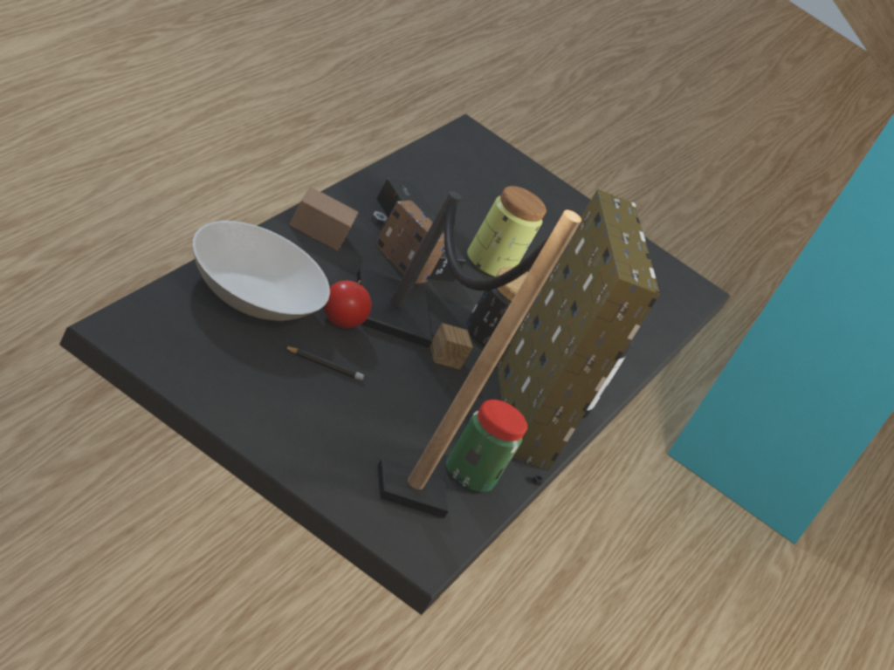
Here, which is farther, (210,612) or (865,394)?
(865,394)

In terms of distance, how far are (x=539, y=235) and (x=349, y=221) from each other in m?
0.423

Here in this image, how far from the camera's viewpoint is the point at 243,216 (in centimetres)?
404.5

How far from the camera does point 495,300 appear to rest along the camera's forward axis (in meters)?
2.625

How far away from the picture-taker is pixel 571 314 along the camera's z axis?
2439 millimetres

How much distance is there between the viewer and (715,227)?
5076 millimetres

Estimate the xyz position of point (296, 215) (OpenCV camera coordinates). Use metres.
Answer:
(-0.203, -0.161, 2.672)

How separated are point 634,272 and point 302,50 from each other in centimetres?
258.3

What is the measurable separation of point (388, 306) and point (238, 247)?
213mm

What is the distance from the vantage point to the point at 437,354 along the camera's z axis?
256.7cm

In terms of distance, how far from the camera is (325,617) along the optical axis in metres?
3.166

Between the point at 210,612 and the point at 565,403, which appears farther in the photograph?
the point at 210,612

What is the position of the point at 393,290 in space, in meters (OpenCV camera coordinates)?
(-0.071, -0.060, 2.639)

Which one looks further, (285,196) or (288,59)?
(288,59)

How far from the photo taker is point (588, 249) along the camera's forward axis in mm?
2459

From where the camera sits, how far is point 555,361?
2435mm

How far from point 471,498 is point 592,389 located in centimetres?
20.4

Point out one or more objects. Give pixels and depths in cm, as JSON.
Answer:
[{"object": "jar", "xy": [486, 446], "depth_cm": 233.4}]
